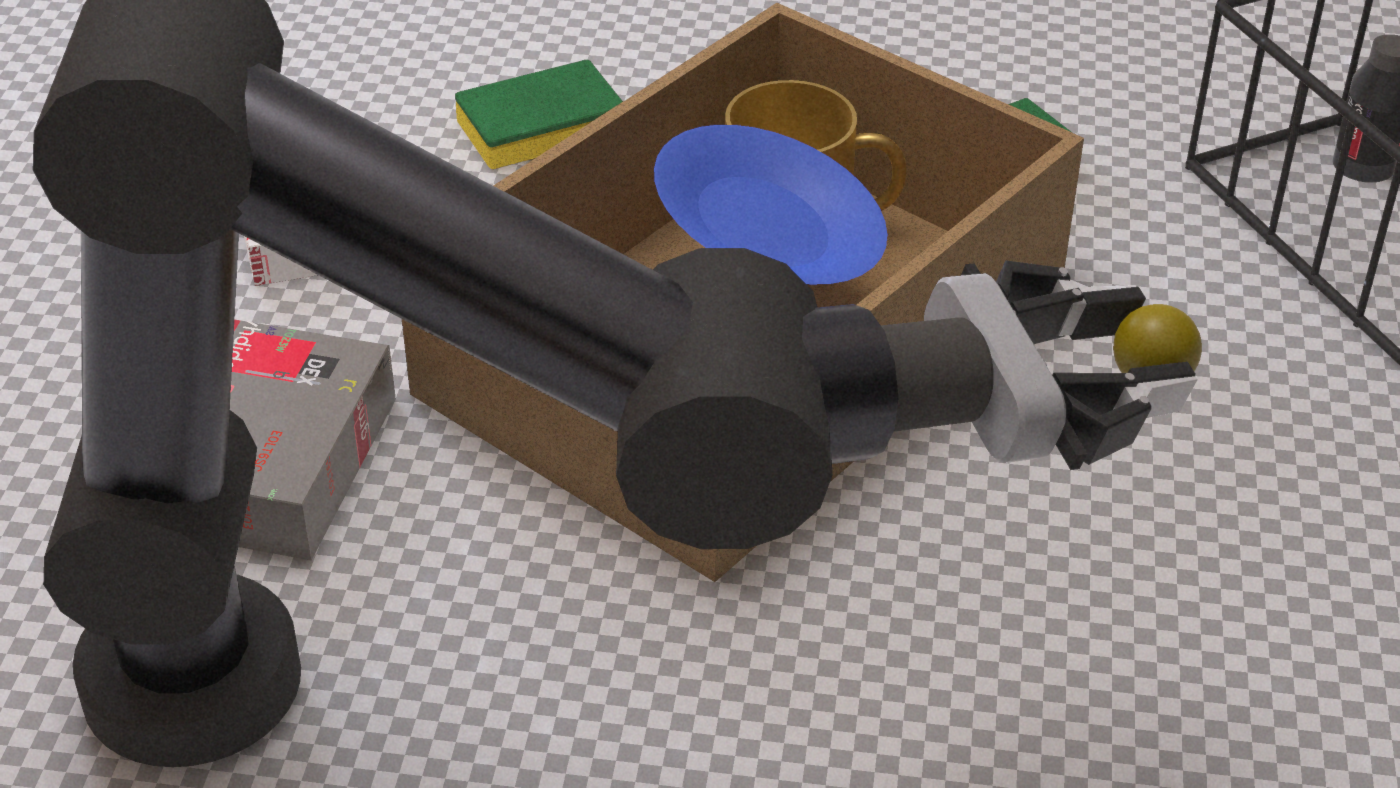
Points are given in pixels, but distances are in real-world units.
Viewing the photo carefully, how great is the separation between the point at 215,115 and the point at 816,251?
55.9cm

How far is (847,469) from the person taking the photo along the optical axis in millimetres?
1365

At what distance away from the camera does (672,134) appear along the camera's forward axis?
59.26 inches

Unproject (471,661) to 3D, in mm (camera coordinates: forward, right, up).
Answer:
(1244, -132, -154)

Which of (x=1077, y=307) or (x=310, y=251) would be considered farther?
(x=1077, y=307)

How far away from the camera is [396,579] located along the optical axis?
4.239 ft

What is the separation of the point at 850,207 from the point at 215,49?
0.58 m

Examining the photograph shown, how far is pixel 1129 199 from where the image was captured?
5.184 feet

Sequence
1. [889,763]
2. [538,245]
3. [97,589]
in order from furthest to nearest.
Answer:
[889,763]
[97,589]
[538,245]

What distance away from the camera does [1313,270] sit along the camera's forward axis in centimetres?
149.9

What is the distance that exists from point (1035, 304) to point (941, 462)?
13.35 inches

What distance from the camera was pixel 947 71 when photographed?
5.594ft

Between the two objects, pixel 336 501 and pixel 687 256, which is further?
pixel 336 501

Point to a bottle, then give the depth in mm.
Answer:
[1378, 107], 1555 mm

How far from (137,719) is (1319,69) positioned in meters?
1.05

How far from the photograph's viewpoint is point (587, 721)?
1.21m

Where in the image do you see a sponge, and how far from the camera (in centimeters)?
(532,111), 161.4 centimeters

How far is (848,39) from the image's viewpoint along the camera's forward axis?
1518 millimetres

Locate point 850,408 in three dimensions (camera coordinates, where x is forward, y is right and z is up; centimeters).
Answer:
(96.0, 6.7, -0.6)
